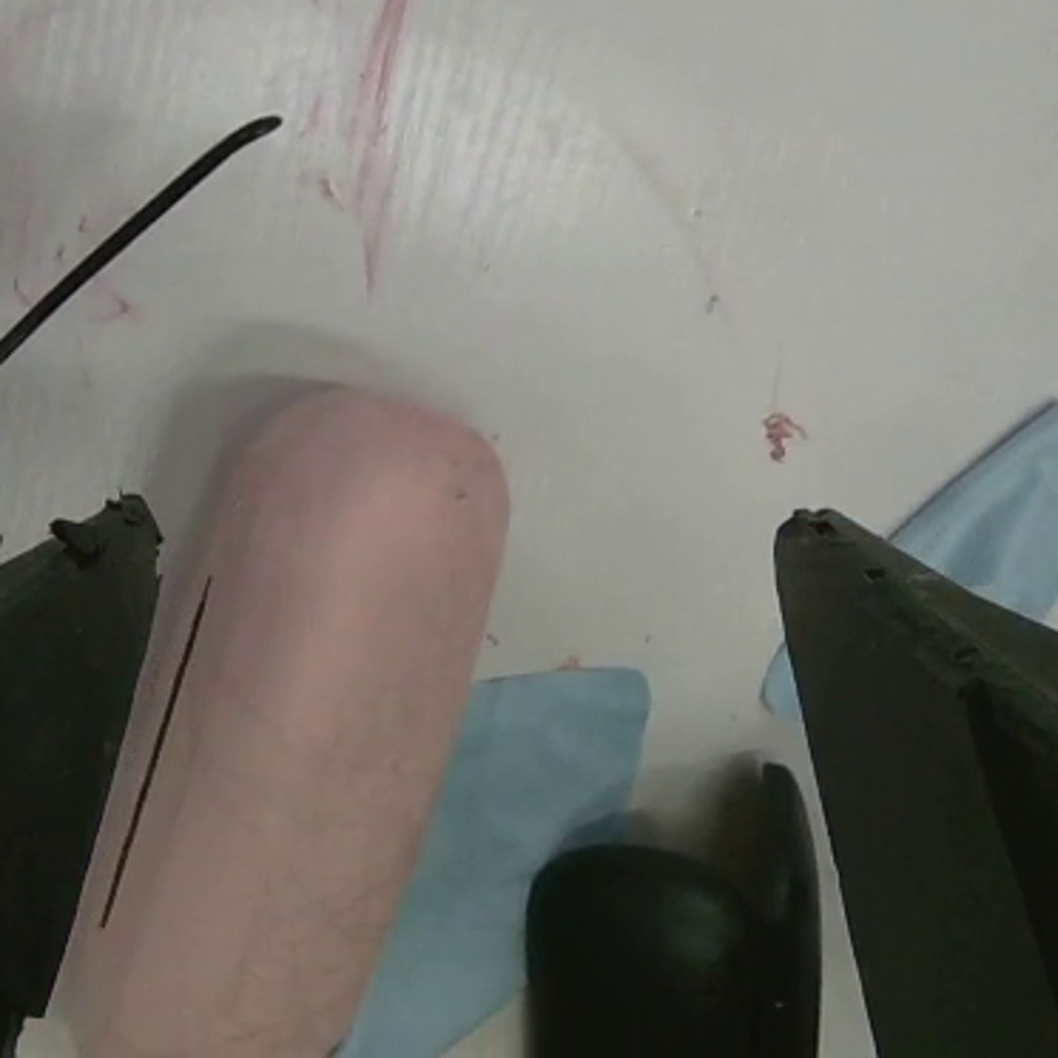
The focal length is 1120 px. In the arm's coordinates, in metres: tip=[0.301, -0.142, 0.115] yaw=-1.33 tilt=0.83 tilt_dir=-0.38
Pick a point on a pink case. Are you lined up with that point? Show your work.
Pink case: pixel (356, 538)
Spot straight below the gripper: (255, 409)
Error right in the picture ≈ 0.012 m
Error up in the picture ≈ -0.023 m
Picture right, in the arm's axes = (cos(yaw), sin(yaw)) = (cos(-1.33), sin(-1.33)) = (0.238, -0.971)
Picture up, in the arm's axes = (-sin(yaw), cos(yaw)) = (0.971, 0.238)
Move = error right · picture right + error up · picture up = 0.012 · (0.238, -0.971) + (-0.023) · (0.971, 0.238) = (-0.019, -0.017) m
Goal = tip + move = (0.301, -0.142) + (-0.019, -0.017) = (0.282, -0.159) m
Distance to move = √((-0.019)² + (-0.017)²) = 0.025 m
Lined up (within 0.02 m)? 0.025 ≥ 0.02, so no
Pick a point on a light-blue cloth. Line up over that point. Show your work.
Light-blue cloth: pixel (1008, 524)
Spot straight below the gripper: (255, 409)
Error right in the picture ≈ 0.271 m
Error up in the picture ≈ -0.080 m
Picture right, in the arm's axes = (cos(yaw), sin(yaw)) = (cos(-1.33), sin(-1.33)) = (0.238, -0.971)
Picture up, in the arm's axes = (-sin(yaw), cos(yaw)) = (0.971, 0.238)
Move = error right · picture right + error up · picture up = 0.271 · (0.238, -0.971) + (-0.080) · (0.971, 0.238) = (-0.013, -0.282) m
Goal = tip + move = (0.301, -0.142) + (-0.013, -0.282) = (0.288, -0.424) m
Distance to move = √((-0.013)² + (-0.282)²) = 0.282 m
Lined up before moving (within 0.02 m)? 0.282 ≥ 0.02, so no
